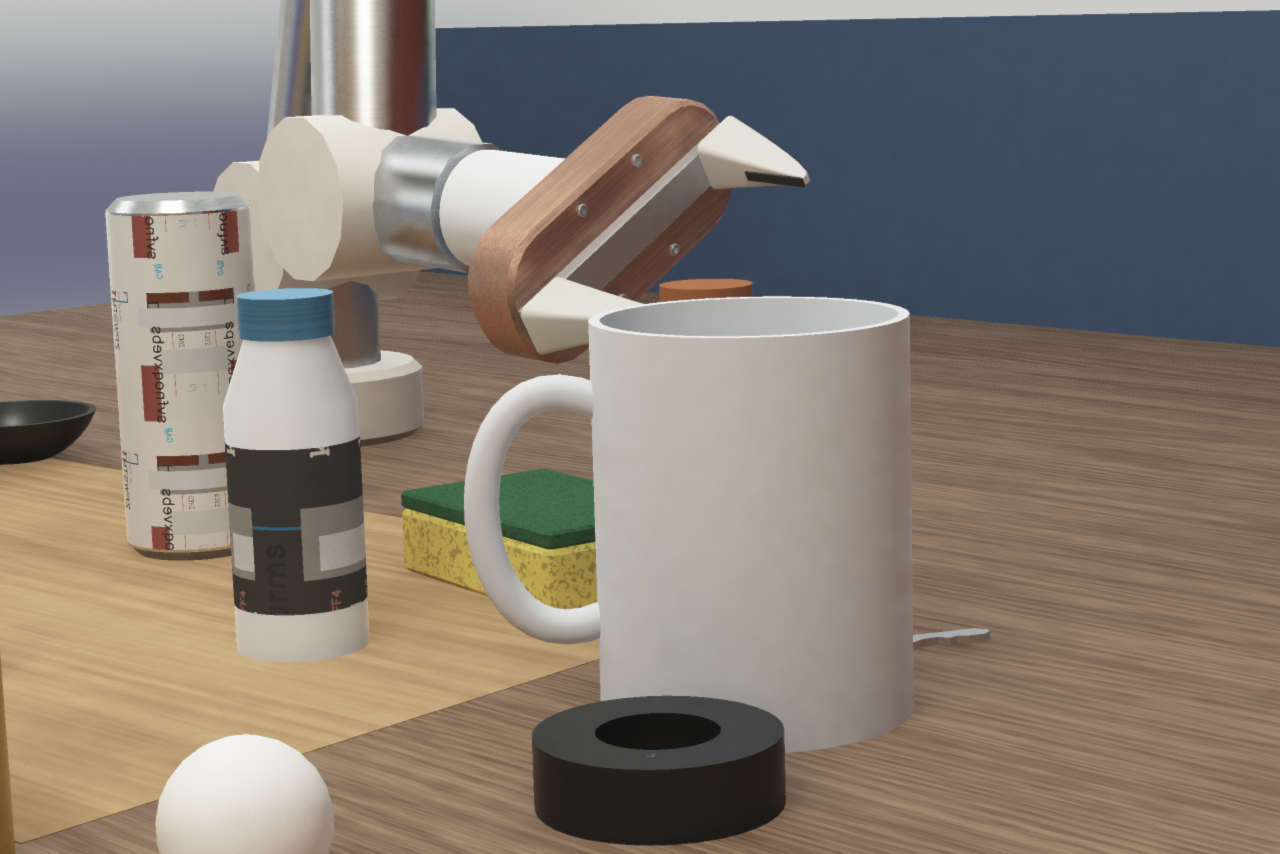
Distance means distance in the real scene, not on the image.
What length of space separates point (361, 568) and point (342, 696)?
6.2 centimetres

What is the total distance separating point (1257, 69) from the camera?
4.460 feet

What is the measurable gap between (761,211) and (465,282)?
28.1 centimetres

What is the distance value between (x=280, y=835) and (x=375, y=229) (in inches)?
21.01

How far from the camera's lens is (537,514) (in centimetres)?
83.5

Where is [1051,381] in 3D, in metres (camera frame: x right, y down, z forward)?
(0.215, -0.024, 1.279)

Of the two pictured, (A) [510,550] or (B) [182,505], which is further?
(B) [182,505]

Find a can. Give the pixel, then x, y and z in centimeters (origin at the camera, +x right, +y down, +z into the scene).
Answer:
[176, 362], at (-17.0, -2.4, 89.8)

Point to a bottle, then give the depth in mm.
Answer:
(294,483), 758 mm

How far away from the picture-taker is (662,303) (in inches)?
28.35

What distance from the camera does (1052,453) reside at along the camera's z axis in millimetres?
1079

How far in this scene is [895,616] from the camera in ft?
2.217

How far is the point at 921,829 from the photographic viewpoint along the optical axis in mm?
597

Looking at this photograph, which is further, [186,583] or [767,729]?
[186,583]

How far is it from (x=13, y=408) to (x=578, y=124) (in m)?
0.672

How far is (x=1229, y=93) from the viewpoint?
1.374 m

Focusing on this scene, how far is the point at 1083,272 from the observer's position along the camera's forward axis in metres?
1.462

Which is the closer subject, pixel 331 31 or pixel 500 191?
pixel 500 191

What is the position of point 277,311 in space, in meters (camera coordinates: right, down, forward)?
(-0.112, -0.036, 0.755)
